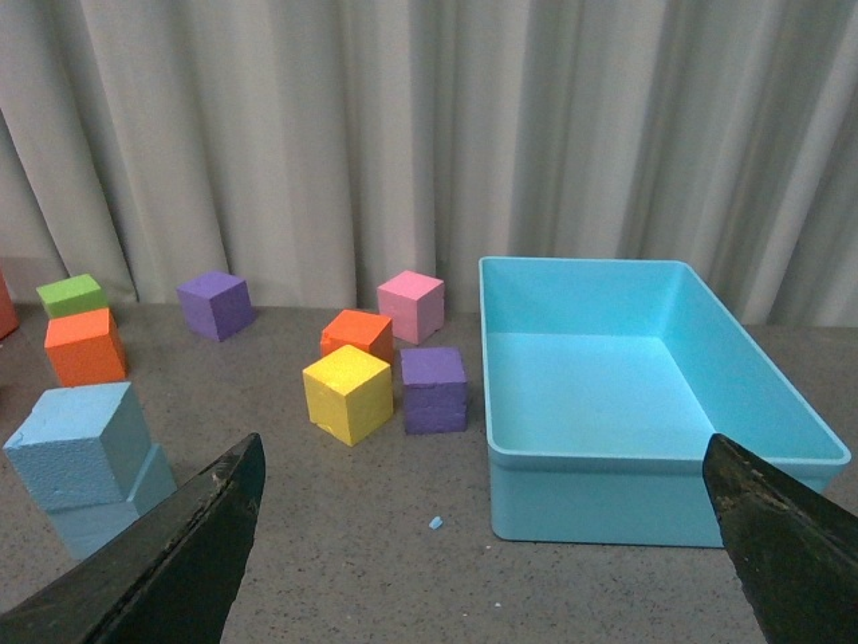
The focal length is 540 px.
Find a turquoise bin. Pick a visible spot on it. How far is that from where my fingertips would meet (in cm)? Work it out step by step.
Where the fingertips would meet: at (471, 448), depth ~ 10.0 cm
Turquoise bin: at (630, 476), depth ~ 35.3 cm
Forward = object depth - fingertip depth = 35.3 - 10.0 = 25.3 cm
Right of the fingertips ~ 12.6 cm
Down from the fingertips ~ 7.6 cm
Distance = sqrt(forward**2 + right**2 + down**2) = sqrt(25.3**2 + 12.6**2 + 7.6**2) = 29.3 cm
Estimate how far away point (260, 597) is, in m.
0.368
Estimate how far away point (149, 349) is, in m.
0.648
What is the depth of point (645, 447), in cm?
49.2
